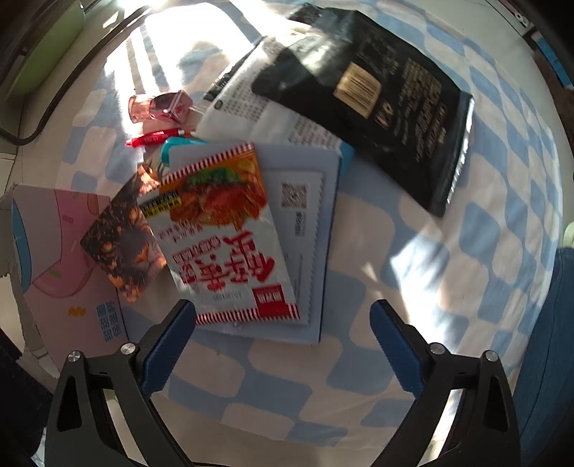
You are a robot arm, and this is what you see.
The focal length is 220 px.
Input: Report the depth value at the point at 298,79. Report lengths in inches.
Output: Approx. 4.7 inches
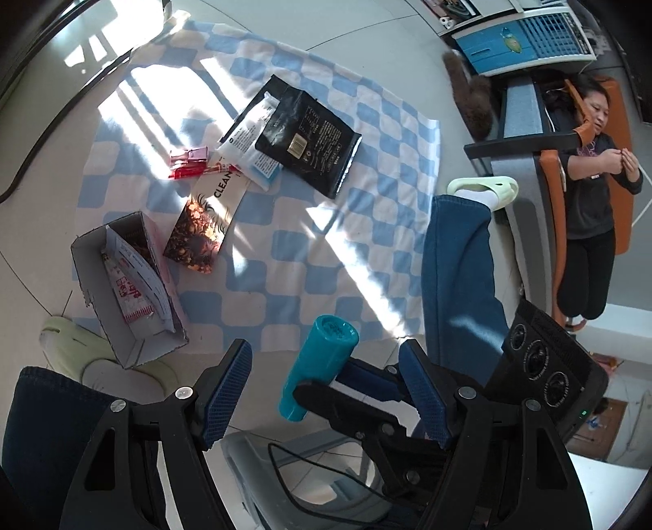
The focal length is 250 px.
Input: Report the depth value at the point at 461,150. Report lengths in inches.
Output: Approx. 24.2 inches
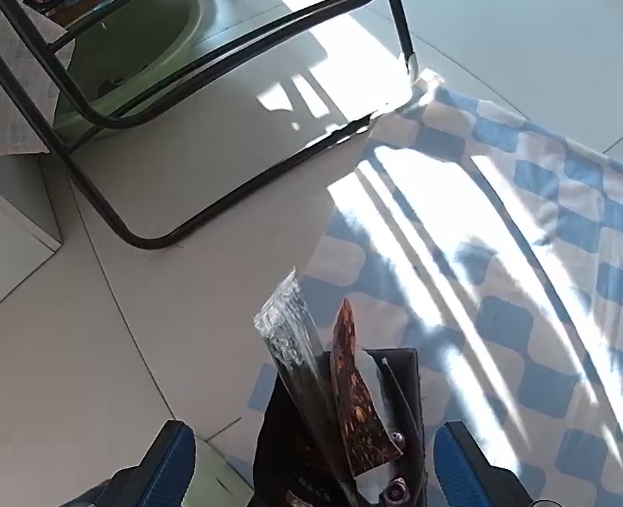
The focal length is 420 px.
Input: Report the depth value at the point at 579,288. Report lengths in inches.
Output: Approx. 16.2 inches
